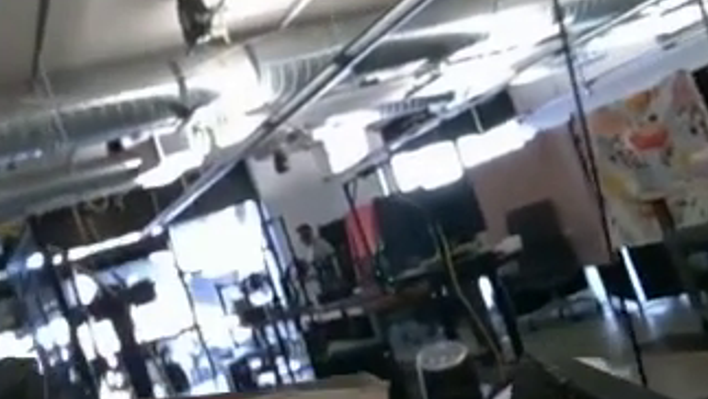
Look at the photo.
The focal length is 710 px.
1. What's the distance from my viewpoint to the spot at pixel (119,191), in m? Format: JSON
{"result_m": 5.06}
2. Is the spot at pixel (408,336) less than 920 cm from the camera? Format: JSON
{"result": true}
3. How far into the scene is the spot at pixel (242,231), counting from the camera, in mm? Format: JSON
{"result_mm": 5117}
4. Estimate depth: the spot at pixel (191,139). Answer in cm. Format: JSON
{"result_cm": 528}
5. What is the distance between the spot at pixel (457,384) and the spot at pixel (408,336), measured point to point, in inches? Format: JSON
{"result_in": 129}
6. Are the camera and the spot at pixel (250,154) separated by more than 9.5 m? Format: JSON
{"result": false}
